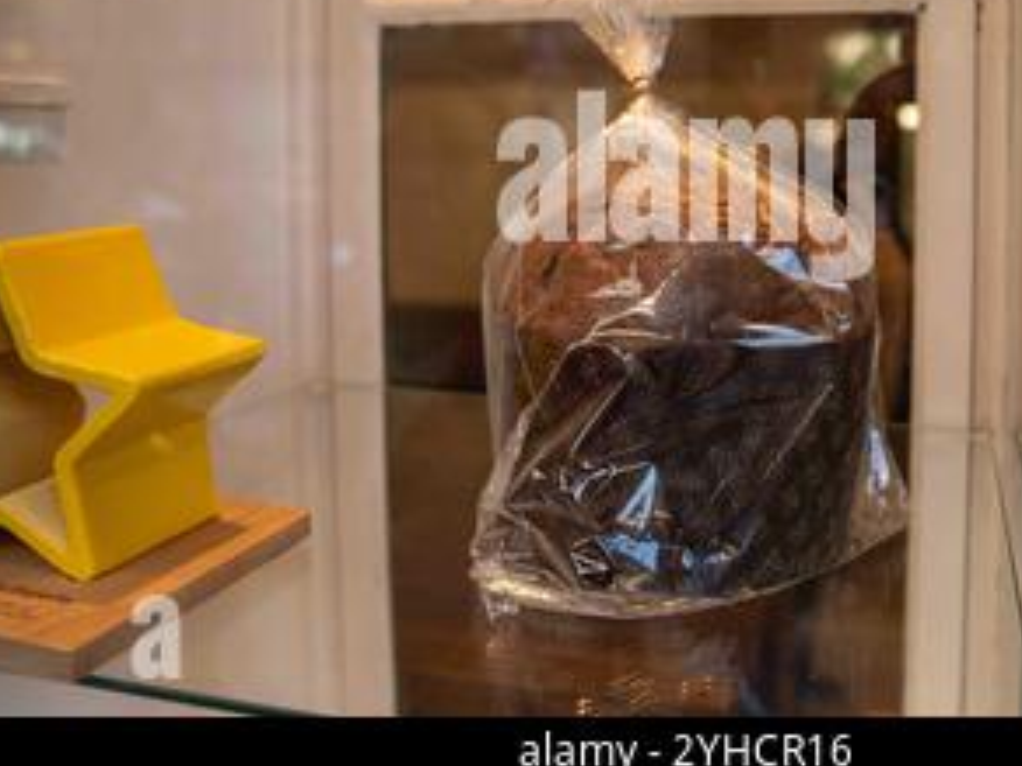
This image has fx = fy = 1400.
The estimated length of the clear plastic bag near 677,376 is 11.4 inches.
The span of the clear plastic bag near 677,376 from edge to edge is 7.5 inches.
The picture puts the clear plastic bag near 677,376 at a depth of 26.4 inches.
